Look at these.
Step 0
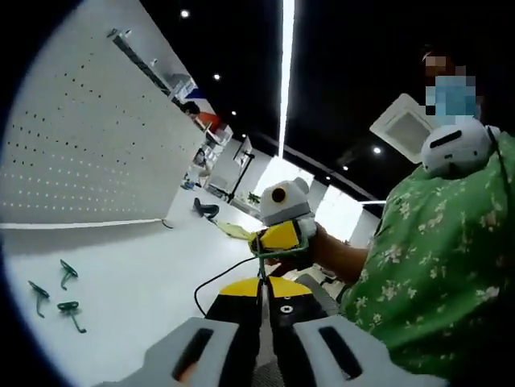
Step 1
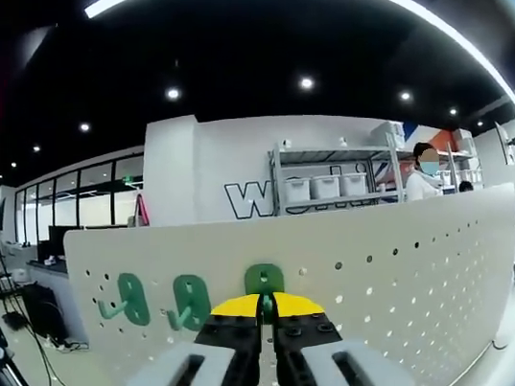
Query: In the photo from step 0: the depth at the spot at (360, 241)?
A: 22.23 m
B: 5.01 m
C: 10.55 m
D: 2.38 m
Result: B
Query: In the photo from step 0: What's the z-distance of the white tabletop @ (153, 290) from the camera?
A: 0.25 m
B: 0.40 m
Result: A
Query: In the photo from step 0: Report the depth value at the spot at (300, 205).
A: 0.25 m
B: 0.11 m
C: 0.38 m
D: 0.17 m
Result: A
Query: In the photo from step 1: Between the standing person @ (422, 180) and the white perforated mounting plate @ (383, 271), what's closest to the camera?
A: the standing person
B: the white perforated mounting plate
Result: B
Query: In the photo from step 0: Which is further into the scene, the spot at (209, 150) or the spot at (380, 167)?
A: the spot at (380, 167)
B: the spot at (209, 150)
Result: B
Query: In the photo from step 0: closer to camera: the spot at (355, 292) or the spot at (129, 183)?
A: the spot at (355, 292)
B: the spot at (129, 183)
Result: A
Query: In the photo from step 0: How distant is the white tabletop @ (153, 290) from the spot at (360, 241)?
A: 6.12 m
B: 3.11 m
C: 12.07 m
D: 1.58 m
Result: A
